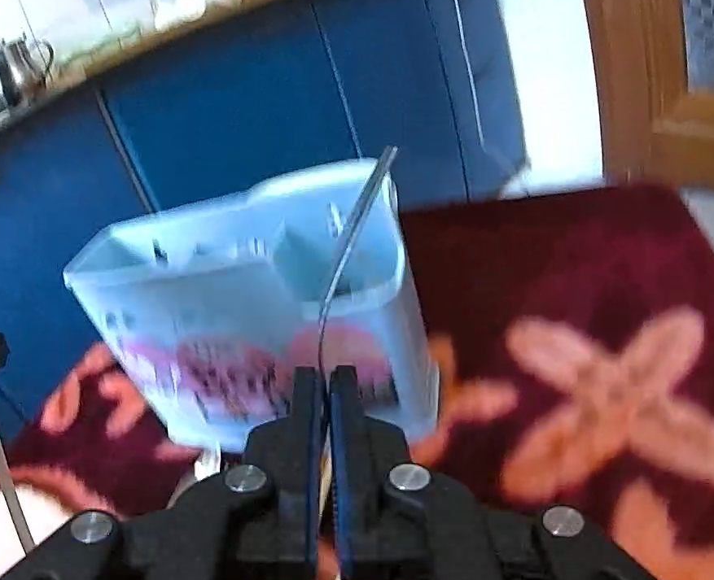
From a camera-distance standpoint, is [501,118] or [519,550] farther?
[501,118]

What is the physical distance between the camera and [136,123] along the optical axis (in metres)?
0.702

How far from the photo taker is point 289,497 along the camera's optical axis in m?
0.082

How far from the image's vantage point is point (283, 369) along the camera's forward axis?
25.6 centimetres

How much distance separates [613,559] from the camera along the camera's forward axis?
0.203 ft

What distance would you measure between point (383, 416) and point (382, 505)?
0.197 m

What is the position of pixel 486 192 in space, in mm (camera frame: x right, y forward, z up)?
(408, 1506, 300)

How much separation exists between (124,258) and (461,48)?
4.012 feet

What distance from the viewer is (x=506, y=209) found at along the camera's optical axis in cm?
45.2

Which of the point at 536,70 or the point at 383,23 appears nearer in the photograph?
the point at 383,23

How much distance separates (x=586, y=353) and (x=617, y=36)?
1280 millimetres

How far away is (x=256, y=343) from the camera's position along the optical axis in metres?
0.246

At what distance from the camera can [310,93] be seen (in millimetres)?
935

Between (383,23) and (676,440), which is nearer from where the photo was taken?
(676,440)

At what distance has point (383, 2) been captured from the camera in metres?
1.009

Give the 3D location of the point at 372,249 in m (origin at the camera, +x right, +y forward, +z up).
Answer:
(0.009, 0.275, 0.022)

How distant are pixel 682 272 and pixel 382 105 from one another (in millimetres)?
895
